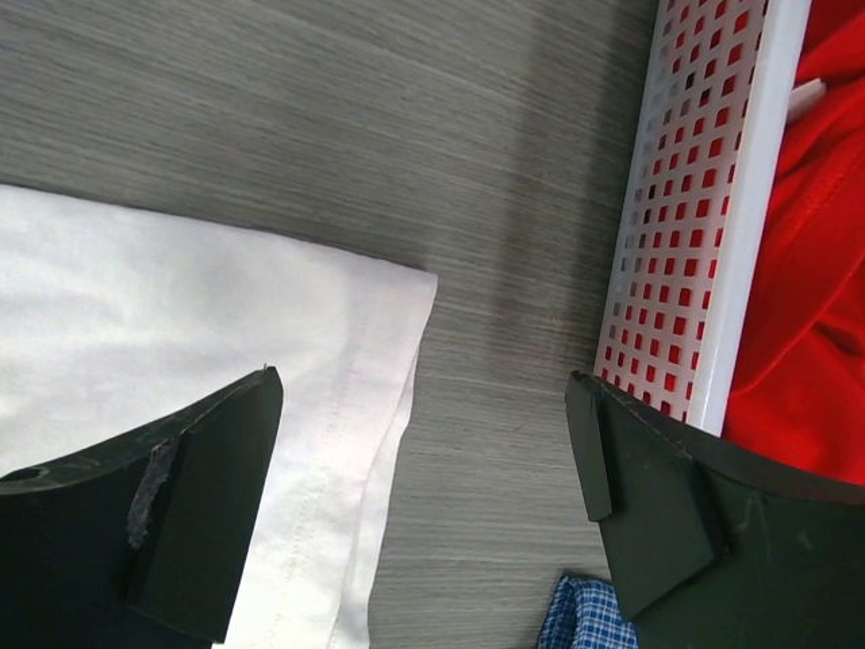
In this image, the depth of the blue checked cloth near (584, 618) is roughly 27.8 centimeters.
In this image, the blue checked cloth near (584, 618) sits on the gripper's right.
